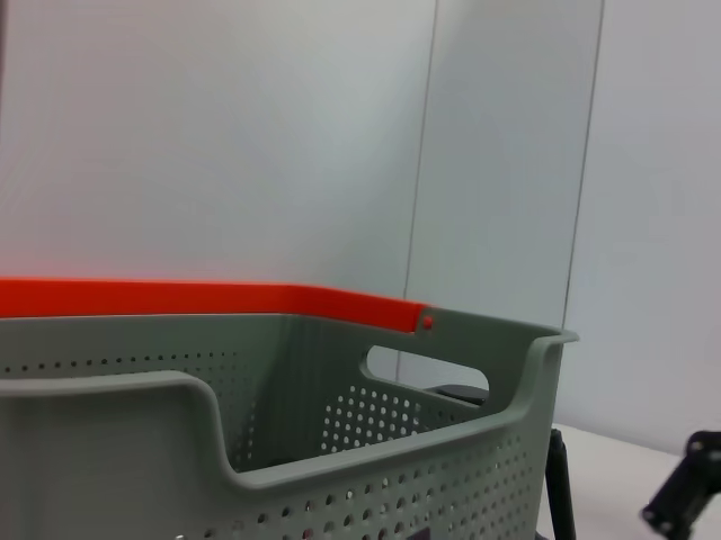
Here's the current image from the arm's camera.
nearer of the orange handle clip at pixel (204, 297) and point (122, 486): Point (122, 486).
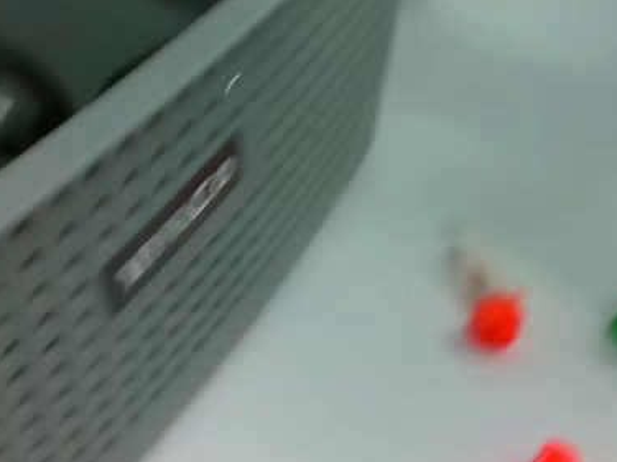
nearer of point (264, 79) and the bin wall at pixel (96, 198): The bin wall at pixel (96, 198).
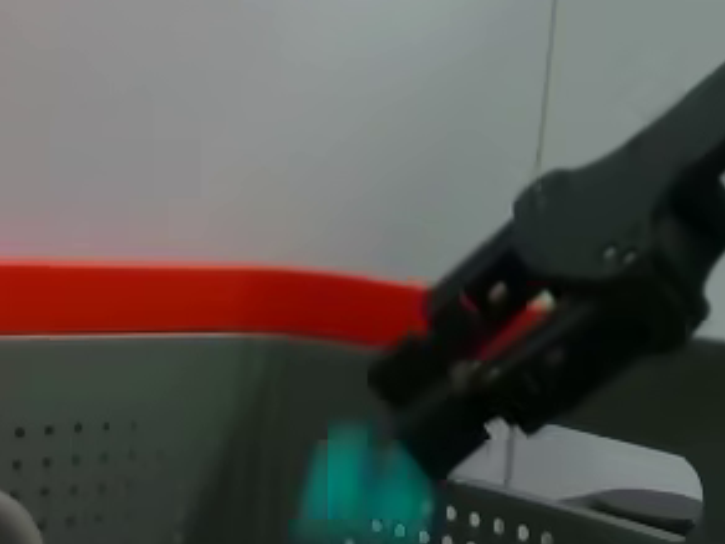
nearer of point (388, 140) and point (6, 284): Point (6, 284).
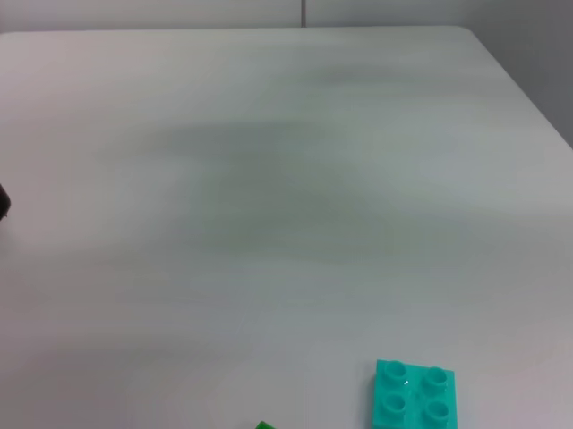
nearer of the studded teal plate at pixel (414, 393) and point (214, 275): The studded teal plate at pixel (414, 393).
